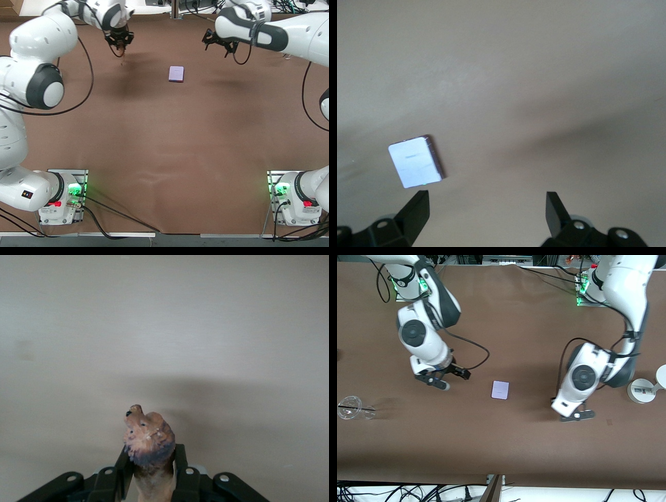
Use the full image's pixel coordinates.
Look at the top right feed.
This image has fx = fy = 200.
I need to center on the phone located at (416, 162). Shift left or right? left
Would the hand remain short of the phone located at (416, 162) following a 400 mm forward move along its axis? No.
